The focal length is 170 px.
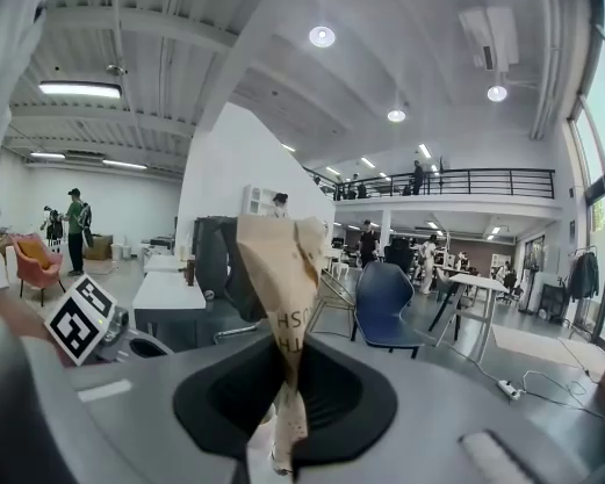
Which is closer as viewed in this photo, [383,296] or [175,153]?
[383,296]

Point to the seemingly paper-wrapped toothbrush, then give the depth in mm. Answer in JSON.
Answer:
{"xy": [278, 281], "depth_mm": 92}

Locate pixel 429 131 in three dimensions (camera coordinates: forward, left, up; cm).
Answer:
(456.5, -420.7, 364.2)

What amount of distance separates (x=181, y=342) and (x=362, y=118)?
309.23 inches

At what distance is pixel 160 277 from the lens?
1.125m

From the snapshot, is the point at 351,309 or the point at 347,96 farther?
the point at 347,96

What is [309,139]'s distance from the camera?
23.586 ft

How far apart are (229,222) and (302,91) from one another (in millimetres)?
6090

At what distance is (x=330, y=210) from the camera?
5.201 m

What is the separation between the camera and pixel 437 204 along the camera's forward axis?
176.58 inches

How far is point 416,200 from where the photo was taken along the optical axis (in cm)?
489.8

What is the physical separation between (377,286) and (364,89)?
6.193 meters

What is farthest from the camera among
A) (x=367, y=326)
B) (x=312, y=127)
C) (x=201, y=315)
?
(x=312, y=127)

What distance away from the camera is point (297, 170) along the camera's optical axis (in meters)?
4.192

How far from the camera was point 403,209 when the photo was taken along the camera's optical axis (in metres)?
5.257

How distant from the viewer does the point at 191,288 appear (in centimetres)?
108.8

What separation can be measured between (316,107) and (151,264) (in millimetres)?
6802

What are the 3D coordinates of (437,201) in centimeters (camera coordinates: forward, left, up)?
(445.1, -399.0, 121.3)
